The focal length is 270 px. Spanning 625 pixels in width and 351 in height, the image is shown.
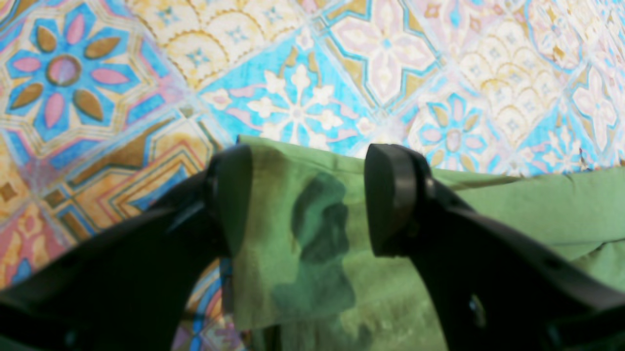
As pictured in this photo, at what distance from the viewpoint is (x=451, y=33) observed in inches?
8.46

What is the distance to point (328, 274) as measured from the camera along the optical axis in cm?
14.0

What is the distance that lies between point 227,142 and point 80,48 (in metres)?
0.092

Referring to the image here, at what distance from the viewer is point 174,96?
0.498ft

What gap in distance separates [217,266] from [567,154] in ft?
0.996

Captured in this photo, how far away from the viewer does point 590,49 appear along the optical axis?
0.268m

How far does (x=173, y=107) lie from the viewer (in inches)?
5.94

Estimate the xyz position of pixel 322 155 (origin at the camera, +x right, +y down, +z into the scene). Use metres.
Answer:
(0.003, -0.013, 0.154)

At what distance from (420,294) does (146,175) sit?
6.58 inches

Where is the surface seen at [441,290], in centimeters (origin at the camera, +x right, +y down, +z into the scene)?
(3.8, 3.4, 8.0)

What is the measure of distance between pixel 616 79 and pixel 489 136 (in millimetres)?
204

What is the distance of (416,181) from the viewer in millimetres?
83

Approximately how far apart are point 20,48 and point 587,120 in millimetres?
432

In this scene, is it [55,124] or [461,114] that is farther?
[461,114]

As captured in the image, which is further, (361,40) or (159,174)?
(361,40)

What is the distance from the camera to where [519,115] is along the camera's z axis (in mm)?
225

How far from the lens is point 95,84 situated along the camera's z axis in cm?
14.2

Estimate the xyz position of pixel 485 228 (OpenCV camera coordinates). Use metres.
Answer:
(0.041, 0.012, 0.064)

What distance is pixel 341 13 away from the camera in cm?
18.9

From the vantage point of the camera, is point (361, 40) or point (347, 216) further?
point (361, 40)
